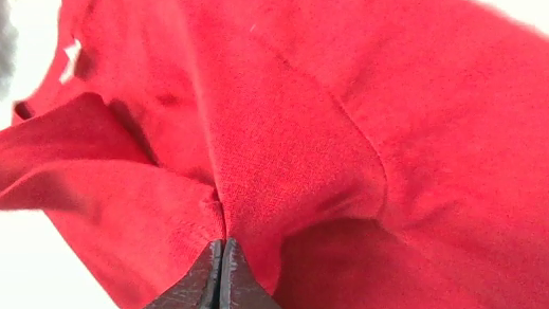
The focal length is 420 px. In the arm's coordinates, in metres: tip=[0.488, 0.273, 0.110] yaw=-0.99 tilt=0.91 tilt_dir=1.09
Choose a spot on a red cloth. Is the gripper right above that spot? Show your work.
Red cloth: at (311, 106)
Spot straight below the gripper: (278, 232)
Gap right in the image ~ 0.003 m
Gap up in the image ~ 0.058 m
Image right, in the arm's axes = (cos(yaw), sin(yaw)) = (cos(-0.99), sin(-0.99)) = (0.549, -0.836)
Image up, in the arm's axes = (-sin(yaw), cos(yaw)) = (0.836, 0.549)
Move = gap right * image right + gap up * image up = 0.003 * (0.549, -0.836) + 0.058 * (0.836, 0.549) = (0.050, 0.029) m
Target = tip + move = (0.488, 0.273) + (0.050, 0.029) = (0.538, 0.302) m
Length of the move = sqrt(0.050**2 + 0.029**2) = 0.058 m
Lined up (within 0.02 m)? 0.058 >= 0.02, so no
